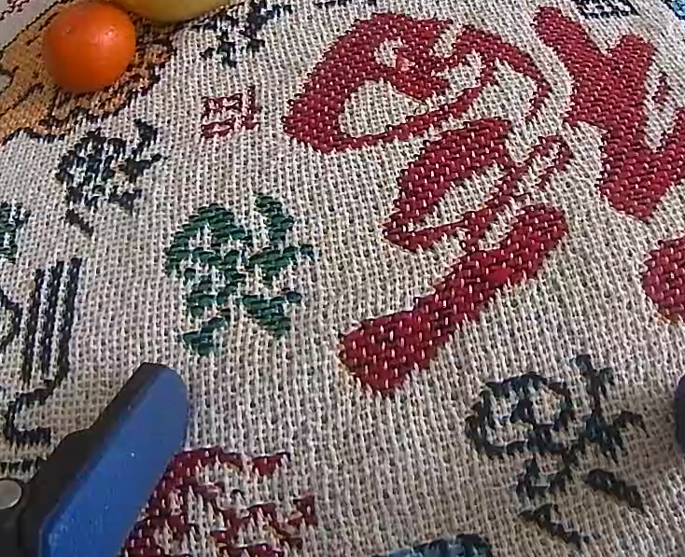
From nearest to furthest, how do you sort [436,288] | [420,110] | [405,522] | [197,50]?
[405,522] < [436,288] < [420,110] < [197,50]

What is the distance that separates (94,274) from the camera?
0.449ft

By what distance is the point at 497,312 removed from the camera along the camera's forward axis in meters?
0.118

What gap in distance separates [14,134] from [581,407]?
0.608ft

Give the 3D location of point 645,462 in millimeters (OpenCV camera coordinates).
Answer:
(57, 38, 98)

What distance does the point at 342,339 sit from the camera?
11.9 cm

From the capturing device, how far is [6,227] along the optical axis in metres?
0.149

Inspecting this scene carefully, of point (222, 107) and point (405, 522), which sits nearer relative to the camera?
point (405, 522)

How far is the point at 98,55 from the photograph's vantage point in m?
0.159

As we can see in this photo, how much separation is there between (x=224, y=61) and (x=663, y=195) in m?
0.135

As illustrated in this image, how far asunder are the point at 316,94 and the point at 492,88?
0.164ft

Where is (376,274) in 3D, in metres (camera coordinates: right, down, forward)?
(0.007, -0.001, 0.126)

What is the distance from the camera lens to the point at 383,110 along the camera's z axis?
151 mm

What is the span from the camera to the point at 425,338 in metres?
0.118

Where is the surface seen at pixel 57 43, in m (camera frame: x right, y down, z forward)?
(-0.094, -0.070, 0.156)

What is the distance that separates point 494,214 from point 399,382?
0.152 feet

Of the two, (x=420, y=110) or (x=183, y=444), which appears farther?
(x=420, y=110)

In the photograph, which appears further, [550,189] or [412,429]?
[550,189]

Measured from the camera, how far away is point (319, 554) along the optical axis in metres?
0.100

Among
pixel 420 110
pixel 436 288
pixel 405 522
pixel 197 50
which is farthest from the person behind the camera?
pixel 197 50

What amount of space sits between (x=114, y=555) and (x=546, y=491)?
77mm

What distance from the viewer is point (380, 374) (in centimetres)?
11.6
